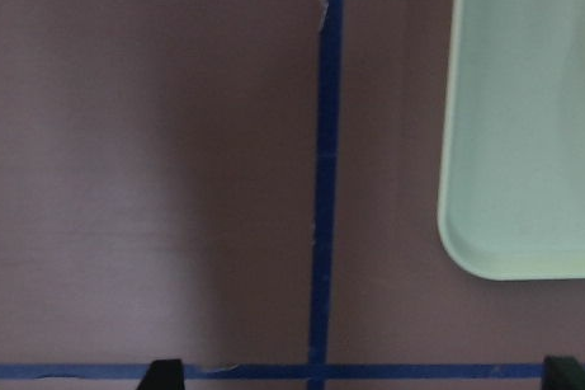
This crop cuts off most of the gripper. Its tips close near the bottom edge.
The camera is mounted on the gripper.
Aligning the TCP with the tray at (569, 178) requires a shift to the right.
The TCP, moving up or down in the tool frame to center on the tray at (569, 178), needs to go 3.3 cm up.
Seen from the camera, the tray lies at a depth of 30.2 cm.
